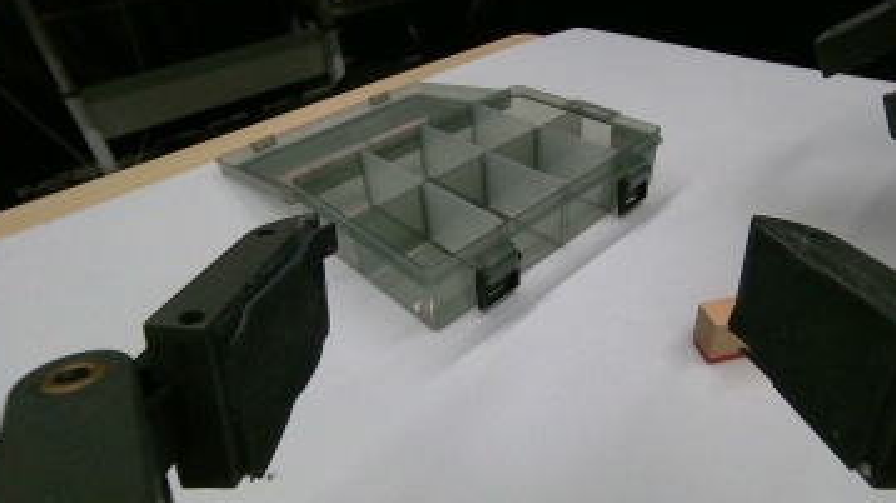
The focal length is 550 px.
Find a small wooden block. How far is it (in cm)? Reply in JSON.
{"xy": [719, 344], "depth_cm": 23.5}
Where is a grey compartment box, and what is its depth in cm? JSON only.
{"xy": [461, 176], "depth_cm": 32.4}
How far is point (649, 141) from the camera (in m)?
0.335
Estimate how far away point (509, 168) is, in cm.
31.9
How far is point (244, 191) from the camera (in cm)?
39.4
